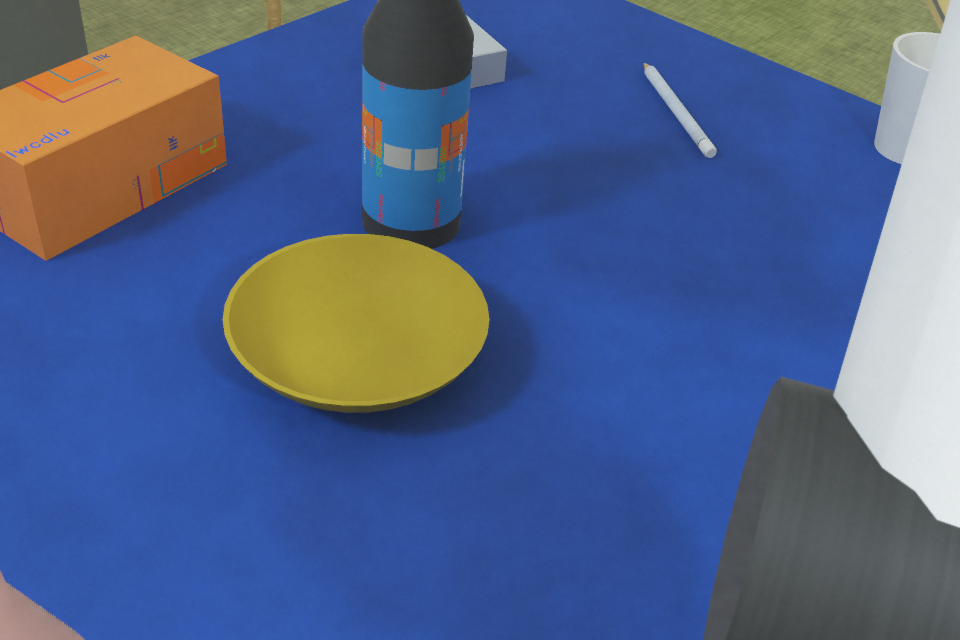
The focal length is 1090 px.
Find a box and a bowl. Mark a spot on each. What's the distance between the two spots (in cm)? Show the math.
Box: at (103, 142), depth ~ 61.3 cm
Bowl: at (356, 322), depth ~ 59.2 cm
Offset across the image ~ 17.7 cm
Depth offset = 61.3 - 59.2 = 2.1 cm
Distance = sqrt(offset across the image**2 + depth offset**2) = sqrt(17.7**2 + 2.1**2) = 17.8 cm
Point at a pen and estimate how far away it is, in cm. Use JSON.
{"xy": [680, 112], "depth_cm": 78.6}
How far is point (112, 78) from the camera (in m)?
0.651
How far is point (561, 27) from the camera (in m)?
0.896
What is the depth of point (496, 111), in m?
0.784
